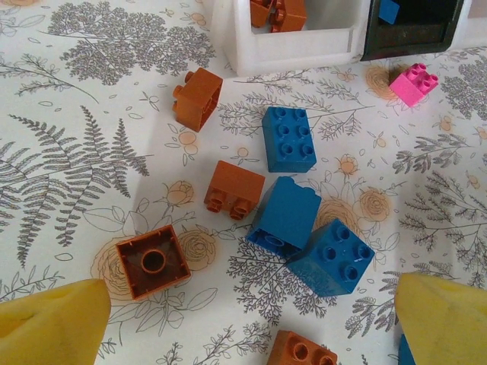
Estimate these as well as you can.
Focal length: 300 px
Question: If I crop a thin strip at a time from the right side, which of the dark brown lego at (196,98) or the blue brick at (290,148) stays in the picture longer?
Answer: the dark brown lego

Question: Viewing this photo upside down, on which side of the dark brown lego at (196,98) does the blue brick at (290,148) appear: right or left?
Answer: left

